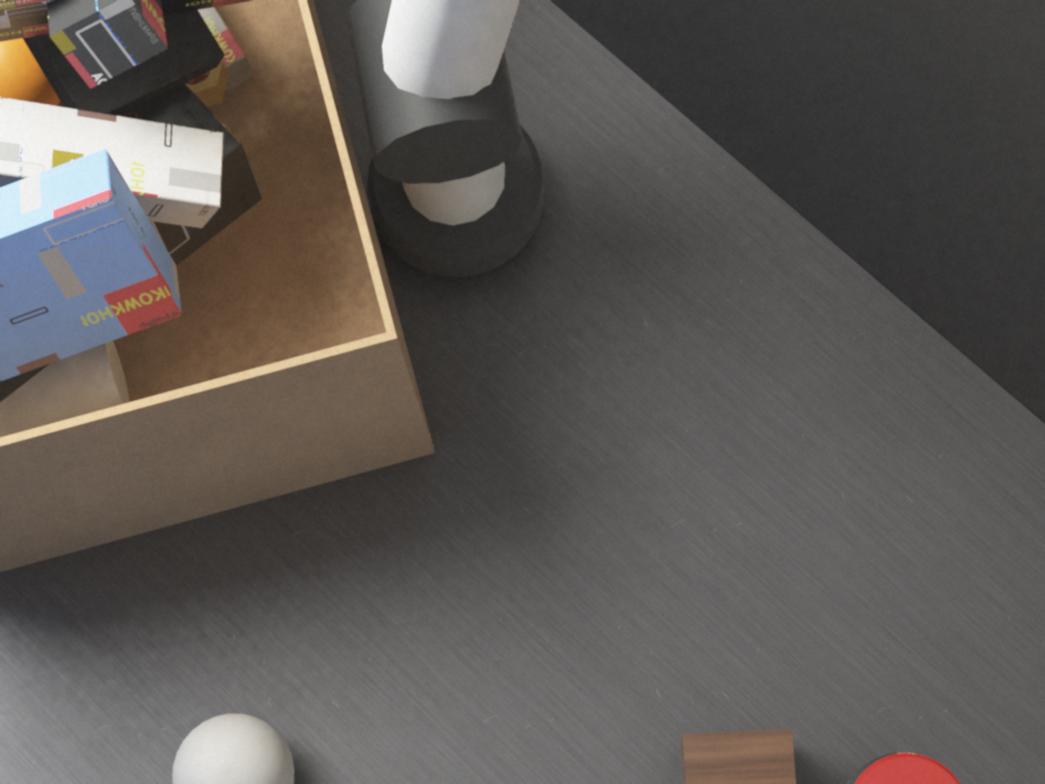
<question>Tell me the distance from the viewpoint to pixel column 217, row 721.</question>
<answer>1.22m</answer>
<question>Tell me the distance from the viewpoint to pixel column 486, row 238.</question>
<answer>1.31m</answer>
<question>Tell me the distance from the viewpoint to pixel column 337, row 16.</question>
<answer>1.39m</answer>
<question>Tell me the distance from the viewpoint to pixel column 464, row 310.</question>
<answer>1.33m</answer>
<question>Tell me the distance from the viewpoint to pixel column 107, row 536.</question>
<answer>1.29m</answer>
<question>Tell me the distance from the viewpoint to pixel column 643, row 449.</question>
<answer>1.31m</answer>
